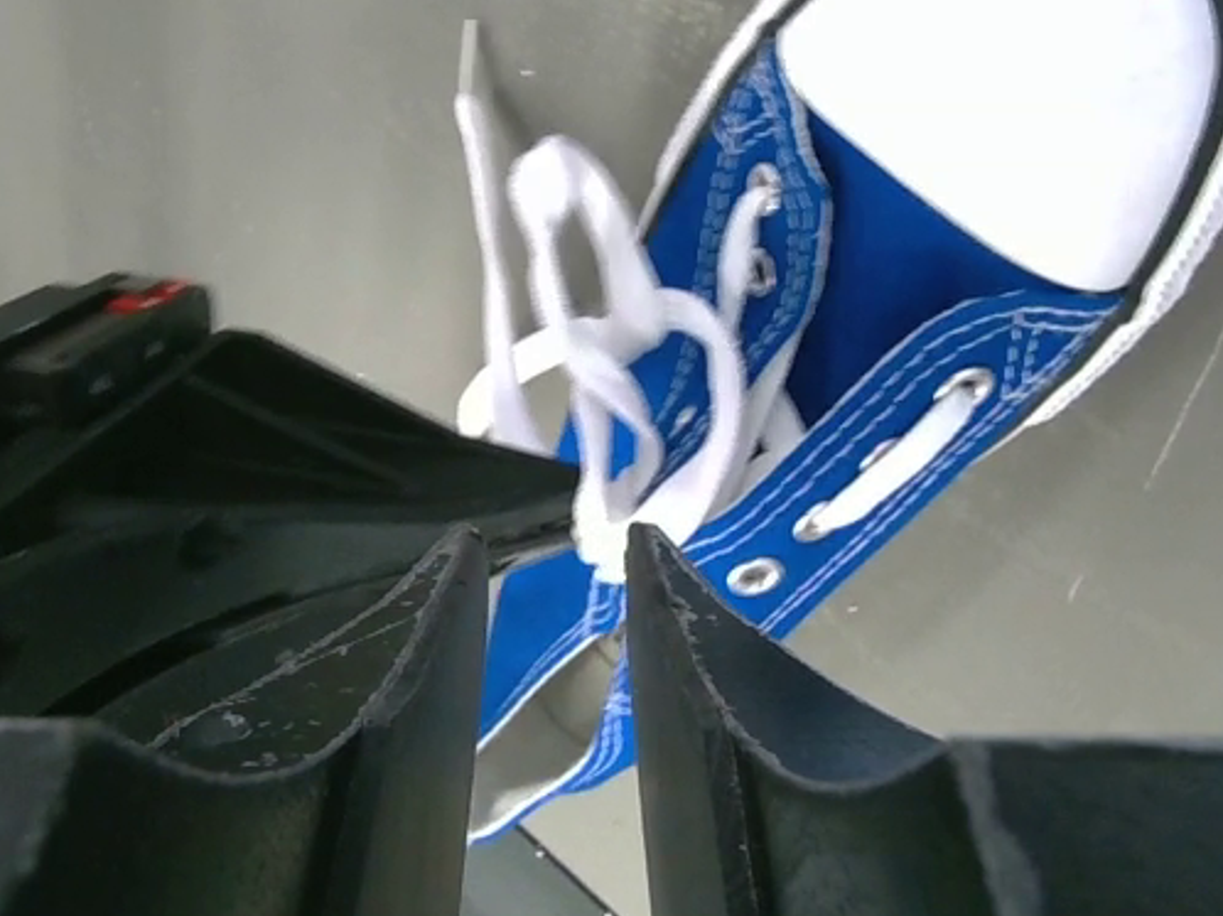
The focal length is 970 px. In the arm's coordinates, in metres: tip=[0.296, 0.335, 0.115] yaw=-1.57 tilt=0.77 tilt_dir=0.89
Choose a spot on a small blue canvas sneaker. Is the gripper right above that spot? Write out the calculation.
Small blue canvas sneaker: at (968, 146)
Where the gripper would land: (699, 443)
Offset right in the picture: about 0.036 m
Offset up in the picture: about 0.057 m
Picture right, in the arm's axes = (cos(yaw), sin(yaw)) = (cos(-1.57), sin(-1.57)) = (0.001, -1.000)
Picture up, in the arm's axes = (-sin(yaw), cos(yaw)) = (1.000, 0.001)
Move = offset right * picture right + offset up * picture up = 0.036 * (0.001, -1.000) + 0.057 * (1.000, 0.001) = (0.057, -0.036) m
Goal = tip + move = (0.296, 0.335) + (0.057, -0.036) = (0.353, 0.299) m
Distance to move = sqrt(0.057^2 + (-0.036)^2) = 0.067 m
Lined up (within 0.02 m)? 0.067 >= 0.02, so no
